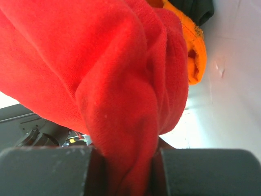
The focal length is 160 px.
the spot at pixel 249,106 observed depth (cm): 13.3
the red t-shirt located at 102,73 distance from lens (cm): 7.0
the spot at pixel 150,130 or the spot at pixel 208,131 farther away: spot at pixel 208,131
depth reading for the spot at pixel 160,146 (cm): 7.9
distance from the spot at pixel 47,120 to the red t-shirt located at 102,73 (cm): 34.5
nearer item, the spot at pixel 91,39 vs the spot at pixel 47,120: spot at pixel 91,39
depth to the spot at pixel 30,144 (cm): 26.7
